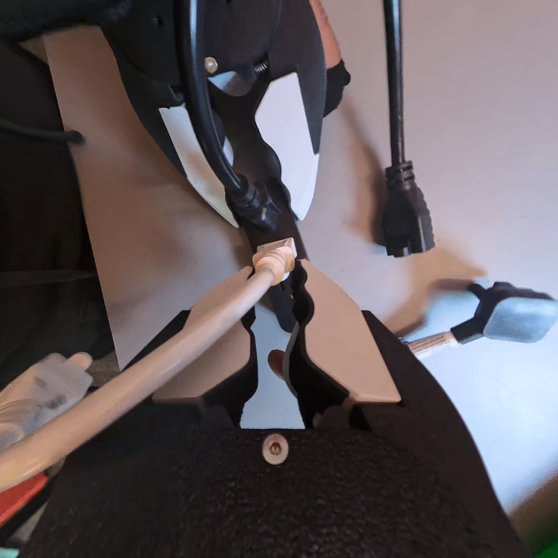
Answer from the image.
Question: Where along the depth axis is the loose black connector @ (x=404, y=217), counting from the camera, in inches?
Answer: 6.3

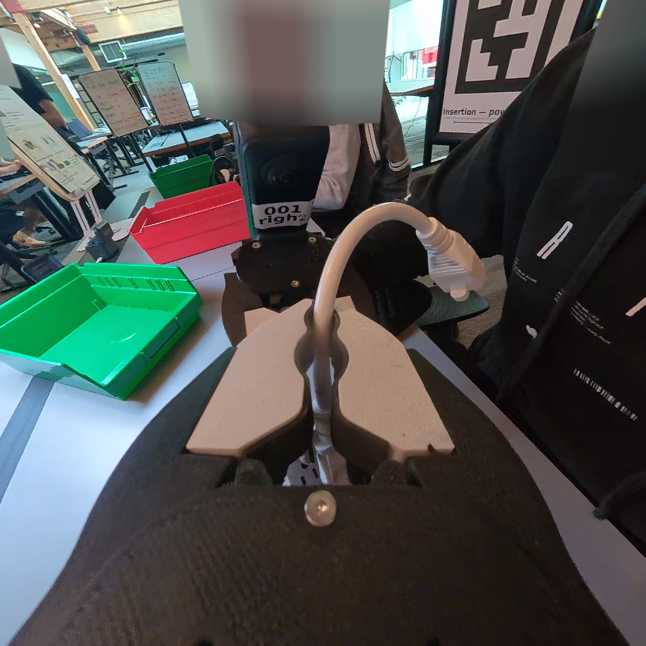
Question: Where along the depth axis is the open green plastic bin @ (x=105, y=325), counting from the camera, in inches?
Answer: 21.5

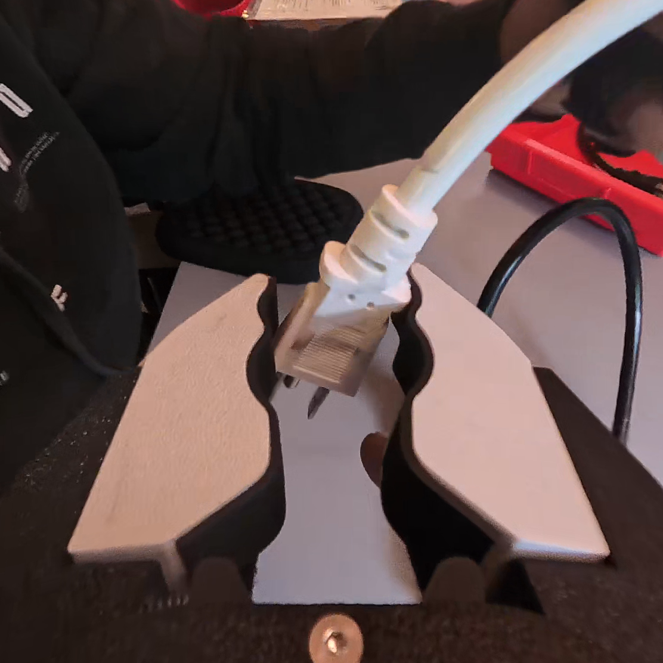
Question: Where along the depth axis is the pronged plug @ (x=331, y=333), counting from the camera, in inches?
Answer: 4.6

